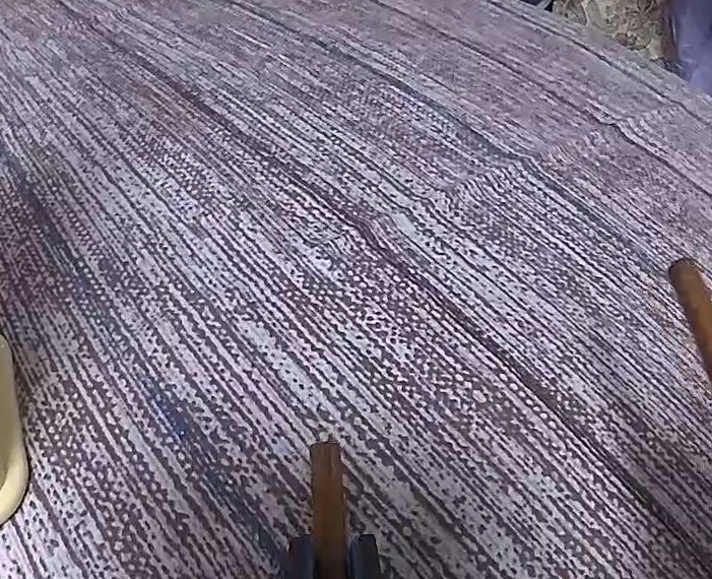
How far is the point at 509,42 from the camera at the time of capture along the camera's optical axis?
0.34 metres

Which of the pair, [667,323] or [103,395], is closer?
[103,395]

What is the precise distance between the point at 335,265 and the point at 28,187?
0.388 ft

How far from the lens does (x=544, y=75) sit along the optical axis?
1.024ft

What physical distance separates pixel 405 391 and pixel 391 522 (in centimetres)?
3.7

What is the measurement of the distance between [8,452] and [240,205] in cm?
10.6

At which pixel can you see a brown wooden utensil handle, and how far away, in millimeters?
(329, 496), 128 millimeters

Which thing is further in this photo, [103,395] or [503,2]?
[503,2]

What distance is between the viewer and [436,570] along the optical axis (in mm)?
123

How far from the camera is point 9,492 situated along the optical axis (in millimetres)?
119

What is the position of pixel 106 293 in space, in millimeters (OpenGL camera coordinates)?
(-72, 1, -170)

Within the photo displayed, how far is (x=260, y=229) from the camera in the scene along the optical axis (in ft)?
0.63

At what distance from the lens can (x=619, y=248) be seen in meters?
0.21

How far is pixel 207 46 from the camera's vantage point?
0.971 feet

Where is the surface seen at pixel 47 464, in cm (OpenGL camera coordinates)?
(-7.3, -3.9, -13.0)

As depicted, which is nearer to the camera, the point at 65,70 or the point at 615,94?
the point at 65,70

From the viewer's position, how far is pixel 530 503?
0.14m

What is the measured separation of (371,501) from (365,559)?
0.102ft
